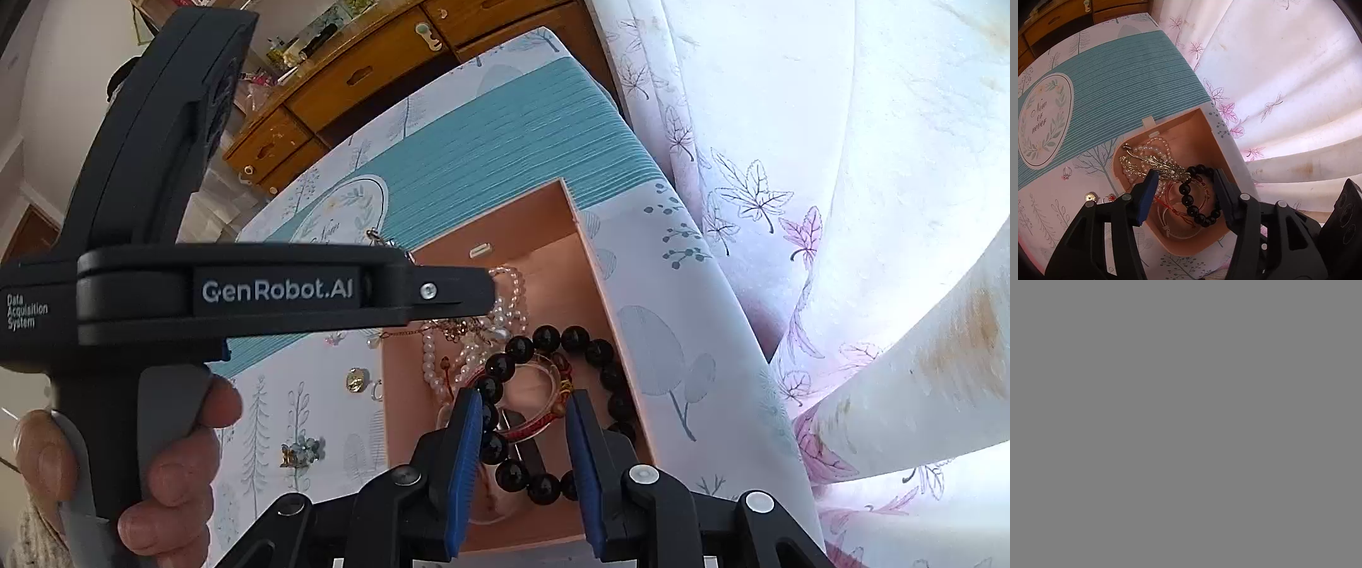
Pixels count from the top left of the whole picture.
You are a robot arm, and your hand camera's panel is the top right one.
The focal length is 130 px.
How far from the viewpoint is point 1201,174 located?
0.649 feet

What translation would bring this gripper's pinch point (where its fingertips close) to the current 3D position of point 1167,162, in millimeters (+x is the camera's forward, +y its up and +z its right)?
(51, -3, -27)

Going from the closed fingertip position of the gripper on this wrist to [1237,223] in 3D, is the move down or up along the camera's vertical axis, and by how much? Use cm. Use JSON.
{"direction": "down", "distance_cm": 2.0}

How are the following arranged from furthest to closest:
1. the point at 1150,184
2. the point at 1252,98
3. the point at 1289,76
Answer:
the point at 1252,98 → the point at 1289,76 → the point at 1150,184

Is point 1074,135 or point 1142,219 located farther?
point 1074,135

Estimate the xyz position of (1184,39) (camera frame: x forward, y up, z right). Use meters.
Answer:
(0.392, 0.352, -0.009)

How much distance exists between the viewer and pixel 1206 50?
30.2cm

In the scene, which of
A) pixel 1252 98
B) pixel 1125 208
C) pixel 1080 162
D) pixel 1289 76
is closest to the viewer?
pixel 1125 208

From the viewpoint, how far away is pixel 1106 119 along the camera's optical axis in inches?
7.10

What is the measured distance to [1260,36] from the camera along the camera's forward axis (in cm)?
17.5

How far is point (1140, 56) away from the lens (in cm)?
22.4

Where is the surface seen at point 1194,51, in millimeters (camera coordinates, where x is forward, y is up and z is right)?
(448, 329, 31)

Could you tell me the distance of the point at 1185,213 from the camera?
0.584 feet

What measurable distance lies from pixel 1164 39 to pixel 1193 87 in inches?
6.14

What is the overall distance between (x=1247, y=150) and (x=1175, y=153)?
0.752 feet

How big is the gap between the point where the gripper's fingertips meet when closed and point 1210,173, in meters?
0.078

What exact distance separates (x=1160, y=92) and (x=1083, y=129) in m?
0.147

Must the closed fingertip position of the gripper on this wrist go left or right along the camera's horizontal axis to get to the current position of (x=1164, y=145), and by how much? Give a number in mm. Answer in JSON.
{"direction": "left", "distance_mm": 33}

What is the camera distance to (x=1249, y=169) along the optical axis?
0.935 ft

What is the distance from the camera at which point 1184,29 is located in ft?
1.156

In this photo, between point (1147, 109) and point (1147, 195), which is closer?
point (1147, 195)

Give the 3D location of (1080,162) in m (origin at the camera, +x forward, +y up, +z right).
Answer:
(0.153, -0.041, -0.164)

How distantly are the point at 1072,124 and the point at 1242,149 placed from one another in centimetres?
39.5

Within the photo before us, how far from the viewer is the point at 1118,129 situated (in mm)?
183

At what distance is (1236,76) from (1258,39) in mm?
125

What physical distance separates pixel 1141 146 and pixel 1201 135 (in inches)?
3.52
